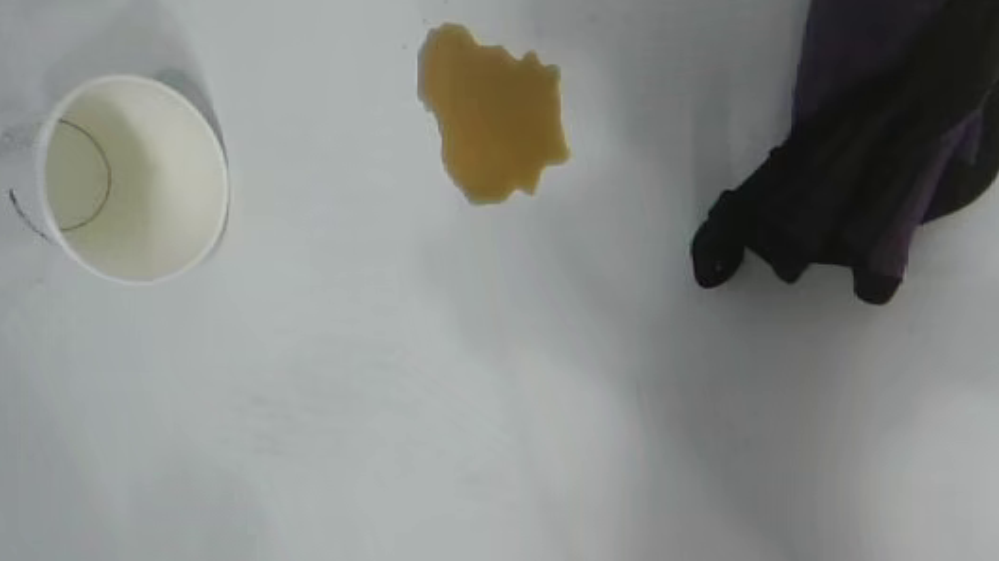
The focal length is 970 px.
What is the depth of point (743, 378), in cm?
30.1
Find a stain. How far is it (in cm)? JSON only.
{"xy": [491, 101], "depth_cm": 34.1}
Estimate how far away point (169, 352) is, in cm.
48.0
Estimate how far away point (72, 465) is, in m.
0.552
